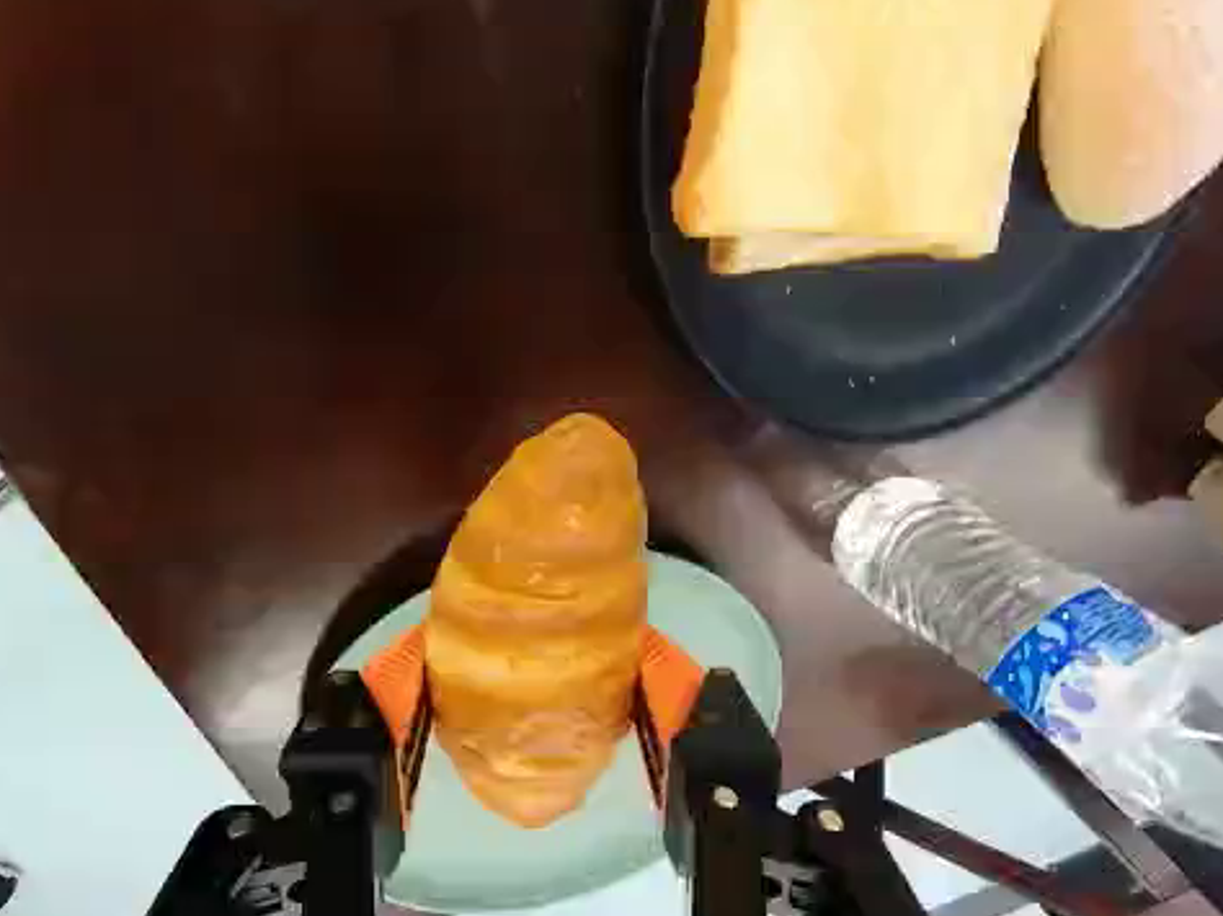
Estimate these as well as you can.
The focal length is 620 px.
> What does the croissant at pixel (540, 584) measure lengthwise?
roughly 4.5 inches
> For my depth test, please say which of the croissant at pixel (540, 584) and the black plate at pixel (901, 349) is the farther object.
the black plate
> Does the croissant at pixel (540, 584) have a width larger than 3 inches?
no
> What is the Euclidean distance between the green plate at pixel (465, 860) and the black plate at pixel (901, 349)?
roughly 13.7 inches
